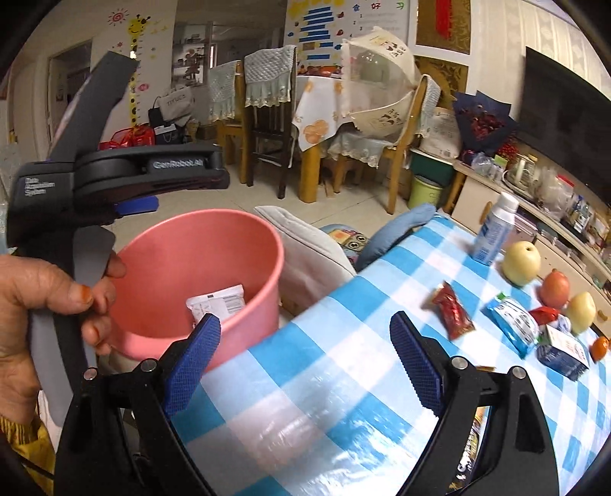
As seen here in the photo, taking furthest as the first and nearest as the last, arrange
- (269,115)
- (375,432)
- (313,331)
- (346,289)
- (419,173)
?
(419,173) → (269,115) → (346,289) → (313,331) → (375,432)

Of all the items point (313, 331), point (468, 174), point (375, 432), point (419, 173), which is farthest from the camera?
point (419, 173)

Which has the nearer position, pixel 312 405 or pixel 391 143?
pixel 312 405

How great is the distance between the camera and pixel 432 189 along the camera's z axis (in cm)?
131.2

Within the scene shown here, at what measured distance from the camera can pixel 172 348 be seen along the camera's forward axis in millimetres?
78

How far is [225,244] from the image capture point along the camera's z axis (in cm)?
32.3

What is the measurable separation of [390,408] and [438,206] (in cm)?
151.3

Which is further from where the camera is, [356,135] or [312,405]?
[356,135]

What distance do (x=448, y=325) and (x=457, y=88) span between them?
5.464 ft

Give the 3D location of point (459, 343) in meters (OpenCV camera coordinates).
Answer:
(0.179, 0.107, 0.219)

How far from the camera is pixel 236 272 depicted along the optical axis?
34.8 cm

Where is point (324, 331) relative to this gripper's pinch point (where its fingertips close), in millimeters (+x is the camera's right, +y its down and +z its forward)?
(16, 44, 100)

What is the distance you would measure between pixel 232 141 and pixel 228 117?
0.49 meters

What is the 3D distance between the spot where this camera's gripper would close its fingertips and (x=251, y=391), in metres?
0.10

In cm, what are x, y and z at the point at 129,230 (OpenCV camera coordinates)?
(-106.1, -13.4, 110.2)

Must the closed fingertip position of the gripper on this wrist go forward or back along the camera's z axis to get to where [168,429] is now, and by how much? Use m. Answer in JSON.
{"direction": "back", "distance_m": 0.088}

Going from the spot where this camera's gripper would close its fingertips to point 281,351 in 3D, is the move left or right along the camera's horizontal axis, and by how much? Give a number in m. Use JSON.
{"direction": "left", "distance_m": 0.026}

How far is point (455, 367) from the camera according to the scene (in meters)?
0.07

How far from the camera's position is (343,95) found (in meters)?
0.97

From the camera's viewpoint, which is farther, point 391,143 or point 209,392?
point 391,143

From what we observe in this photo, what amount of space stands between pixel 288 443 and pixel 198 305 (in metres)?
0.25

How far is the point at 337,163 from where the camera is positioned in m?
1.53

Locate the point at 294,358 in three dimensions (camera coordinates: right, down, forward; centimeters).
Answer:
(-1.2, 9.8, 20.3)

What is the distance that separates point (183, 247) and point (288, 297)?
19.0 cm

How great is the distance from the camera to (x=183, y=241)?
301mm

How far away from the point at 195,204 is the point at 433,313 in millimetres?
1472

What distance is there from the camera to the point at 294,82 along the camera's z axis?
3.101 ft
